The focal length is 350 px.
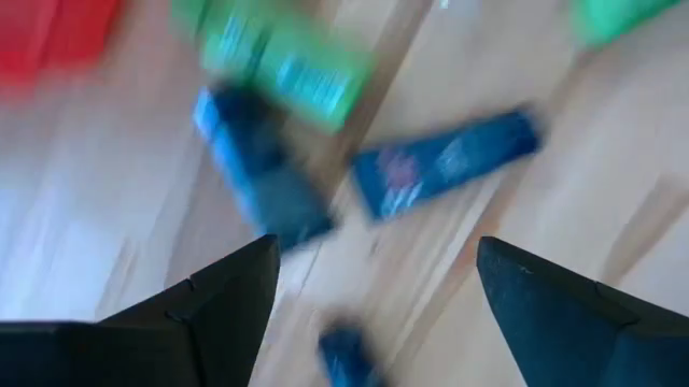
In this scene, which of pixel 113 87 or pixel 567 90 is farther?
pixel 567 90

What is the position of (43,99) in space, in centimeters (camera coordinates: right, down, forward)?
(-15.5, -5.0, 17.7)

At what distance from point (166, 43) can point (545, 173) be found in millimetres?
225

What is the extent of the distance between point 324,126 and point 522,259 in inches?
5.19

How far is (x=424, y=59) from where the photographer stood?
19.0 cm

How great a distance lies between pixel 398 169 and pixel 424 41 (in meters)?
0.07

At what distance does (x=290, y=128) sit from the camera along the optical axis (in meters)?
0.19

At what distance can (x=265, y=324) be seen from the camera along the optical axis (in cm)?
9.6

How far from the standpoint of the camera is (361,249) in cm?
21.0

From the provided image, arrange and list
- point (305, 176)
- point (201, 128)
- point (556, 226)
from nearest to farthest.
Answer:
point (201, 128) < point (305, 176) < point (556, 226)

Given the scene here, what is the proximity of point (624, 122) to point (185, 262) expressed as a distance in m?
0.27

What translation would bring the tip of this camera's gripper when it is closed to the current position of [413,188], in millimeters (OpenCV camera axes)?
(27, -23, 82)

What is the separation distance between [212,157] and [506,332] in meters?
0.16

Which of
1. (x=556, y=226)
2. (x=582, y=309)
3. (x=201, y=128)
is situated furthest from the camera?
(x=556, y=226)

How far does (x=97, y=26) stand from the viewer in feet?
0.52

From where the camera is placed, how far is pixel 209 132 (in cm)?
16.9

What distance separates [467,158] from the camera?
0.601ft

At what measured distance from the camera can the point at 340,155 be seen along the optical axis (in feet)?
0.65

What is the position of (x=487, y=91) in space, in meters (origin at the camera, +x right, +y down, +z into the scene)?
(0.079, -0.059, 0.197)

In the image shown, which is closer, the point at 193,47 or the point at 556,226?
the point at 193,47

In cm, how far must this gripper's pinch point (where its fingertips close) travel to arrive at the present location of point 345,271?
10.6

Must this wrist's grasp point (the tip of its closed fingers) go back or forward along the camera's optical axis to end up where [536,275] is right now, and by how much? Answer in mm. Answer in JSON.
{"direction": "back", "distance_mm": 32}

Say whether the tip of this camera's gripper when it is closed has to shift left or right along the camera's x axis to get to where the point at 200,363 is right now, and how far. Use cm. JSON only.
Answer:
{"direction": "left", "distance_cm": 3.6}

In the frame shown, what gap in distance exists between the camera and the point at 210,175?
19.3cm

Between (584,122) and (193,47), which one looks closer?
(193,47)

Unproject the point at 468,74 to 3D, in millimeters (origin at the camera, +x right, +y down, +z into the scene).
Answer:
(68, -68, 194)

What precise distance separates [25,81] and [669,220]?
352 mm
